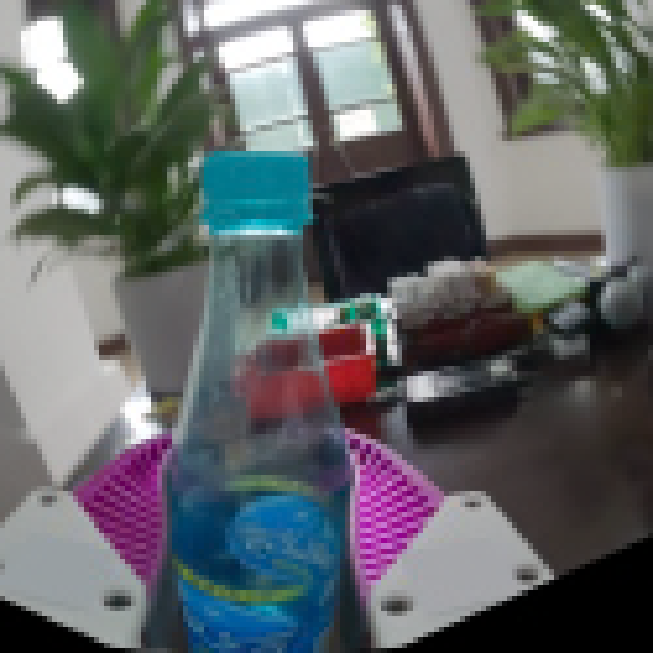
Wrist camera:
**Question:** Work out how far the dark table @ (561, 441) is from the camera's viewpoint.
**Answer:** Its depth is about 12.6 inches.

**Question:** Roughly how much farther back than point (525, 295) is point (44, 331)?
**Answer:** Approximately 24.9 inches.

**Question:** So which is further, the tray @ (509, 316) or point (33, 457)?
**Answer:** Point (33, 457) is the farther one.

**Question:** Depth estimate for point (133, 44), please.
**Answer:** It's 16.1 inches away.

